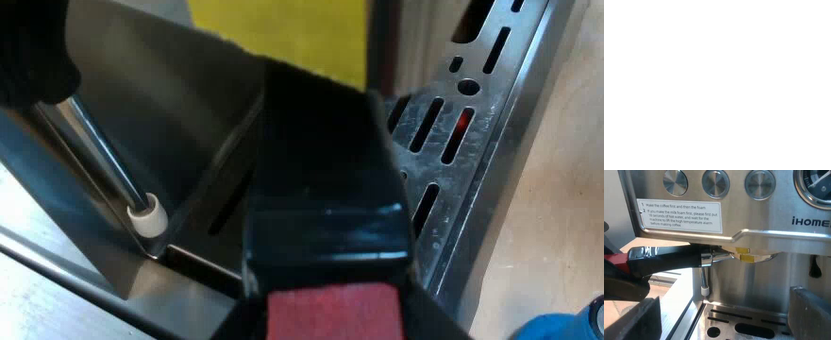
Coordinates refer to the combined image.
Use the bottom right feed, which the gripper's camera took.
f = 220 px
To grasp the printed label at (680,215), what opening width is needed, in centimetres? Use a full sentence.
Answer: The printed label at (680,215) is approximately 2.5 cm in width.
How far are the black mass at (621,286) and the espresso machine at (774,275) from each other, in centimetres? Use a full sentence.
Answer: The Euclidean distance from the black mass at (621,286) to the espresso machine at (774,275) measures 19.5 cm.
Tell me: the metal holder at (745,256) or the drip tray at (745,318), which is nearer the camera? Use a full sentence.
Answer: Between the metal holder at (745,256) and the drip tray at (745,318), the one that comes first in depth is the metal holder.
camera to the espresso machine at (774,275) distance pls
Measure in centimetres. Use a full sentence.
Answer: The camera is separated from the espresso machine at (774,275) by 30.6 cm.
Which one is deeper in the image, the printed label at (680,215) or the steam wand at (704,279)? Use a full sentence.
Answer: Looking at the steam wand at (704,279) and the printed label at (680,215), the one further back is the steam wand.
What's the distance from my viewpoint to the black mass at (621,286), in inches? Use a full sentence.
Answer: From where the picture was taken, the black mass at (621,286) is about 8.6 in away.
